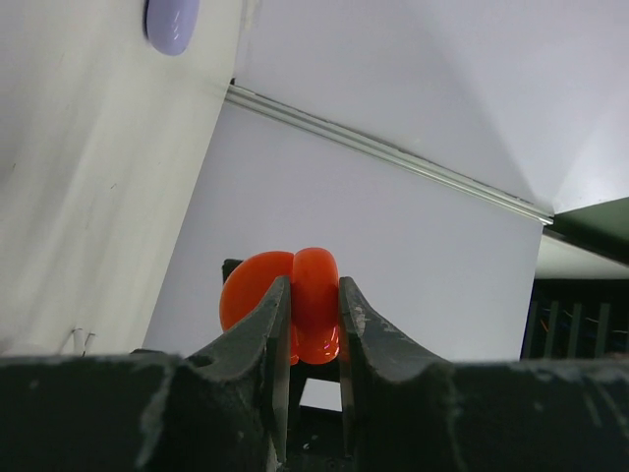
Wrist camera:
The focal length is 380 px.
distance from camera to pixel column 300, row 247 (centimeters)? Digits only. 87.2
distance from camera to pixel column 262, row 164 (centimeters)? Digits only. 87.0
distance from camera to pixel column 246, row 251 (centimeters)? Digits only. 83.8
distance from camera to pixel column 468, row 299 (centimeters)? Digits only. 97.3
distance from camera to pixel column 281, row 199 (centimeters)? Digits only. 87.3
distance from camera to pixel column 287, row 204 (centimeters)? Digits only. 87.5
